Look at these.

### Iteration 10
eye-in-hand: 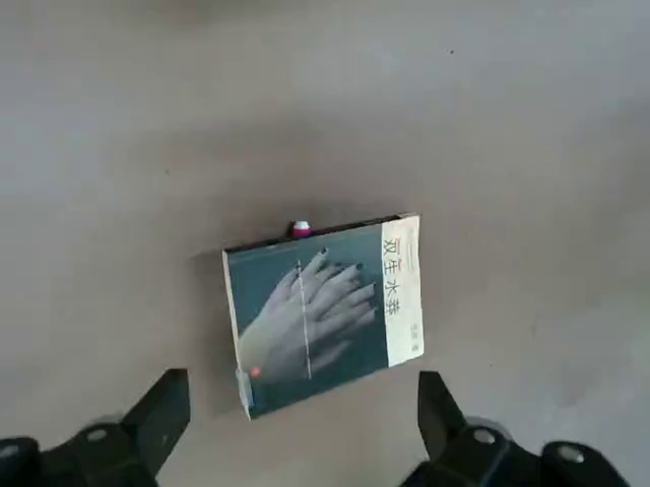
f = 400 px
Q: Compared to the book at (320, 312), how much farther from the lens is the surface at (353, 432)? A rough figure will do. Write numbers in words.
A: three inches
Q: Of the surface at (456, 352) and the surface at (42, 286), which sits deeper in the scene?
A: the surface at (456, 352)

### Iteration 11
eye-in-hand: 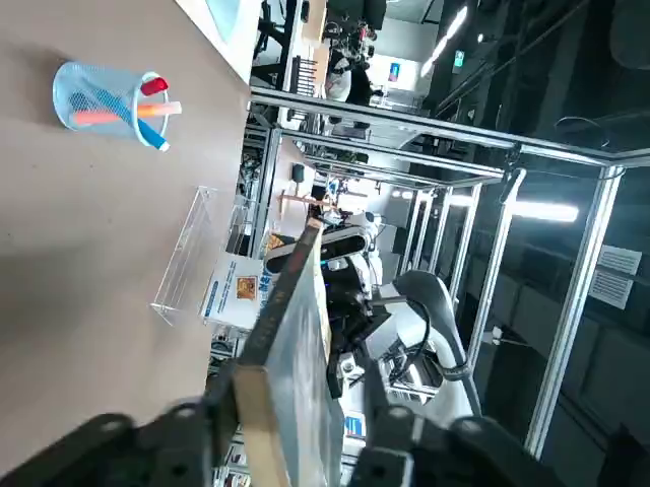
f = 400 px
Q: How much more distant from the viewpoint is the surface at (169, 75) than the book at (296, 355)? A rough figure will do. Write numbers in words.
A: twenty-two inches
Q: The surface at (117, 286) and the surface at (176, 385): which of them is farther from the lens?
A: the surface at (176, 385)
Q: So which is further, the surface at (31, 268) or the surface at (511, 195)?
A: the surface at (511, 195)
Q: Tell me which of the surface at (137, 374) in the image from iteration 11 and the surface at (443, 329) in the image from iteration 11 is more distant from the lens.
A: the surface at (137, 374) in the image from iteration 11

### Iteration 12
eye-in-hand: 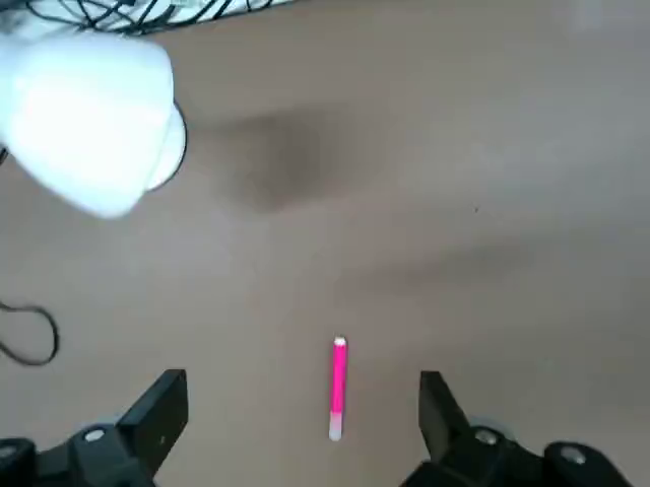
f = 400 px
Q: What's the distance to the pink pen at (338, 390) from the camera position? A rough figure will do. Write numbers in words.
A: twenty inches
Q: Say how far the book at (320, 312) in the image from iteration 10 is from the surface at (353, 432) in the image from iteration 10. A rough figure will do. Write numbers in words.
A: seven inches
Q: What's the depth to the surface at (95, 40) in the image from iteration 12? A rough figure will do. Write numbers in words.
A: nine inches
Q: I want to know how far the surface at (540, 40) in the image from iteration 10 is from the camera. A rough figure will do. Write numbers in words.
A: eighteen inches
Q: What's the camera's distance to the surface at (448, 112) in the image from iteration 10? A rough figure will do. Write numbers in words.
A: seventeen inches
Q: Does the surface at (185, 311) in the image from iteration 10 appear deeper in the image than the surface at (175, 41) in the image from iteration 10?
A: yes
